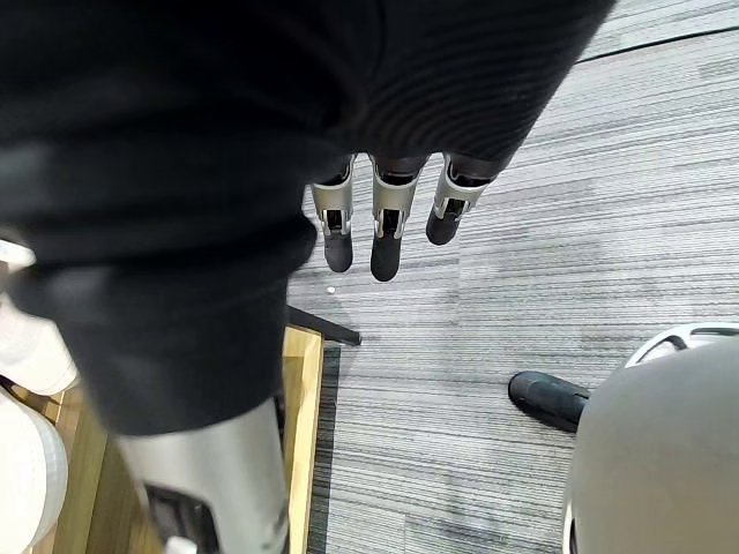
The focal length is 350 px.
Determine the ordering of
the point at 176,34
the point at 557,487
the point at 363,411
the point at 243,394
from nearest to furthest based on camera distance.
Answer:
the point at 176,34 → the point at 243,394 → the point at 557,487 → the point at 363,411

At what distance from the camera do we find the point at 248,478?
65 millimetres

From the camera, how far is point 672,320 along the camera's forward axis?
0.487m

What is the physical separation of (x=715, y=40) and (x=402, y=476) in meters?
0.883

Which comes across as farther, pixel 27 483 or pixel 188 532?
pixel 27 483

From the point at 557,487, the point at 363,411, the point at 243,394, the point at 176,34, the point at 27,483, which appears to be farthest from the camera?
the point at 363,411

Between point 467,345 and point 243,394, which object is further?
point 467,345

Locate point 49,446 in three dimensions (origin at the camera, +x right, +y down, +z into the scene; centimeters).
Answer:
(-21.5, 10.6, 23.6)

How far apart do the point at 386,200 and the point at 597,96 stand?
0.685m

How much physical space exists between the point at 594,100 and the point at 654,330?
0.401m

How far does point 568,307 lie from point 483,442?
0.821ft

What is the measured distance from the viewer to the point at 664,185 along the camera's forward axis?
1.734 ft

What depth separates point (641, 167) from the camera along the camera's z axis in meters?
0.546

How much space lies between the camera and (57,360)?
0.764 feet

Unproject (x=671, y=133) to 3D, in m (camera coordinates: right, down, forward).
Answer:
(0.487, -0.250, 0.540)

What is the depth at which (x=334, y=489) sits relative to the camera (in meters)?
0.635

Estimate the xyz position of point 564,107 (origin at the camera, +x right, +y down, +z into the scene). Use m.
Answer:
(0.362, -0.329, 0.619)

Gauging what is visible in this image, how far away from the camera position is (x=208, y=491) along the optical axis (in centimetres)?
6.1

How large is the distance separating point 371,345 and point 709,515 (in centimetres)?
55.3

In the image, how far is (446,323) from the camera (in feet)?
2.019

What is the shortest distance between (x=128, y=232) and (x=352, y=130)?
1.59 inches

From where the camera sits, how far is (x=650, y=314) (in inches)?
19.65
